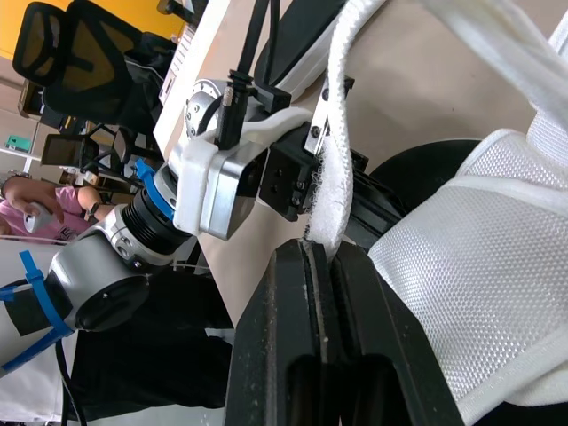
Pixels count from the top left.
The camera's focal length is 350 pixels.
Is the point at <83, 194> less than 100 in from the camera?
Yes.

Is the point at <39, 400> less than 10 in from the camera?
No.

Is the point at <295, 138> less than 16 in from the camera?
Yes.

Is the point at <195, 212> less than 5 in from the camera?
No.

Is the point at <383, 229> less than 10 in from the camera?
Yes.

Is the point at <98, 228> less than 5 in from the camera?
No.

